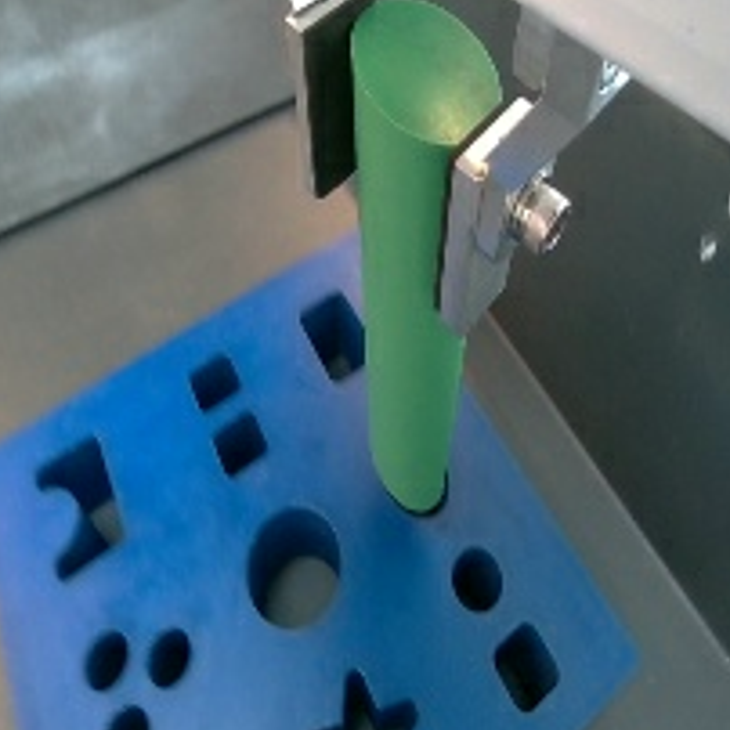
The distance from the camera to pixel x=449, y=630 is 246mm.
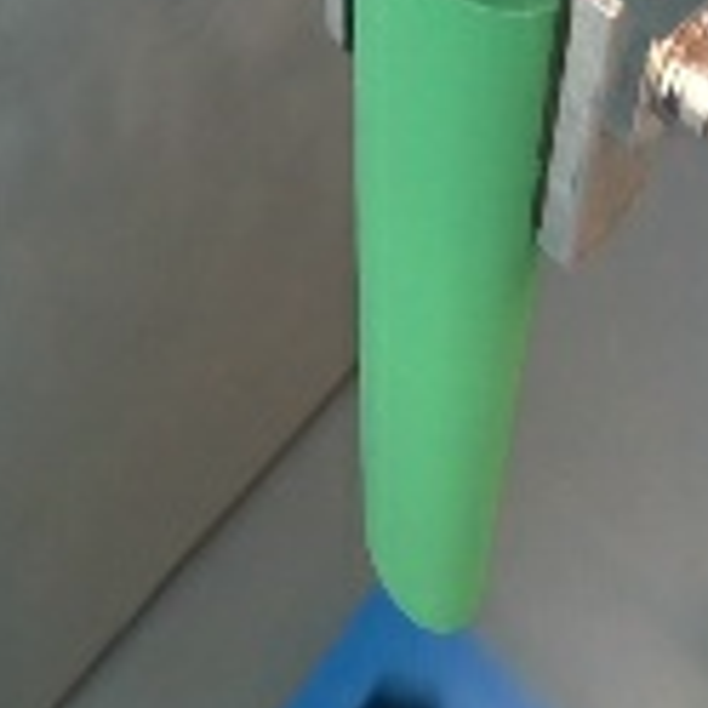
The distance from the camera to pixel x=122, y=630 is 431mm.
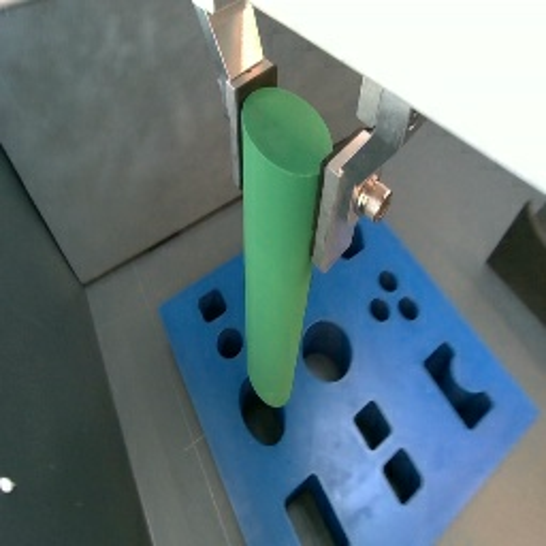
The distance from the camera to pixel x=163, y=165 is 382mm.
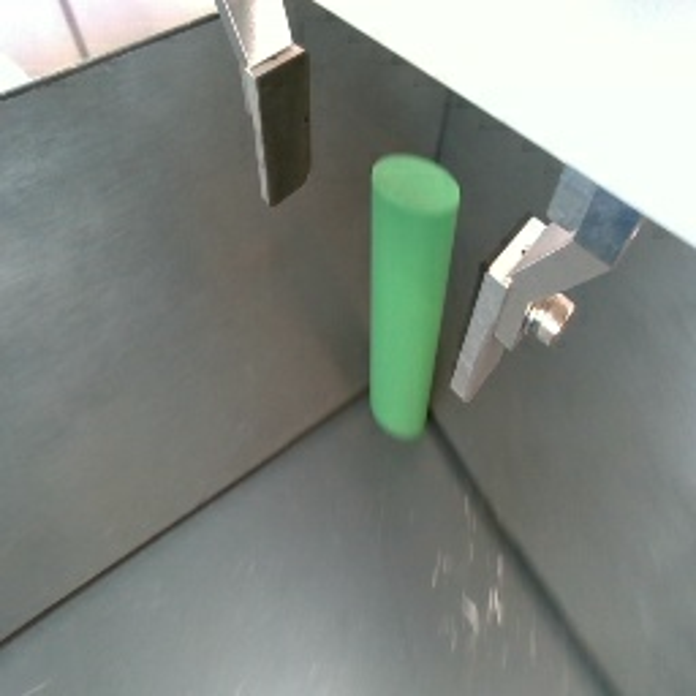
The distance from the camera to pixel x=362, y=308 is 309mm.
